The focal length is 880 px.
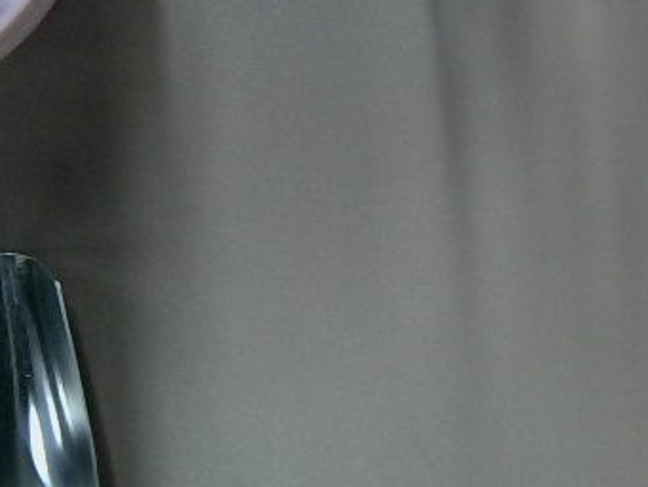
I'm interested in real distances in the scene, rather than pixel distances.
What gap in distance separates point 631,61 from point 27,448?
298mm

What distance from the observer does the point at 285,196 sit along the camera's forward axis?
374mm

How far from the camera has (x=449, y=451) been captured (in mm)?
376

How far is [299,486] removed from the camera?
0.37m

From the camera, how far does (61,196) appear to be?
369 millimetres

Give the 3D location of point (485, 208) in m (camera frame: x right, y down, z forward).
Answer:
(0.069, -0.015, 0.379)

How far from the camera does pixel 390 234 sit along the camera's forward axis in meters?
0.38

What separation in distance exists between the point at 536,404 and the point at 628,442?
4.3 cm

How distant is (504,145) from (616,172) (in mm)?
50

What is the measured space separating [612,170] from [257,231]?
156 mm

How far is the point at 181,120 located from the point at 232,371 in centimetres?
10.9

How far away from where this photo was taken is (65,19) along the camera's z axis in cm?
37.0

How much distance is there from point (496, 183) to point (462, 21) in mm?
71

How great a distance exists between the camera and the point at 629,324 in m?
0.38

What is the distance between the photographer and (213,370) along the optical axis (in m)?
0.37

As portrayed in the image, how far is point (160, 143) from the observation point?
372 mm

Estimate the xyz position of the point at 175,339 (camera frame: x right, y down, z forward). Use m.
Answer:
(-0.063, 0.041, 0.371)

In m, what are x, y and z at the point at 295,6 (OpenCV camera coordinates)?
(-0.012, -0.101, 0.376)
